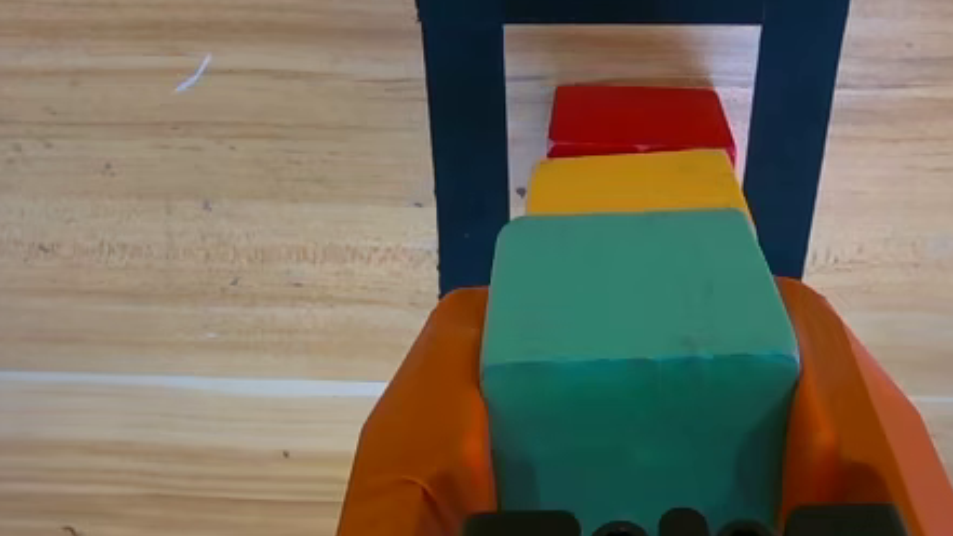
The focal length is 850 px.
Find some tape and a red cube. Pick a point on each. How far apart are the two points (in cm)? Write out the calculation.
Tape: at (461, 109), depth ≈ 21.7 cm
Red cube: at (640, 119), depth ≈ 19.7 cm
Gap across the image ≈ 4.4 cm
Depth gap = 21.7 - 19.7 = 2.0 cm
Distance = √(gap across the image² + depth gap²) = √(4.4² + 2.0²) = 4.8 cm
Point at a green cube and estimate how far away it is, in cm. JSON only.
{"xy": [634, 368], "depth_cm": 10.8}
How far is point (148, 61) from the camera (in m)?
0.213
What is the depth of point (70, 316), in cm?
25.2
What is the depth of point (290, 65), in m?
0.212
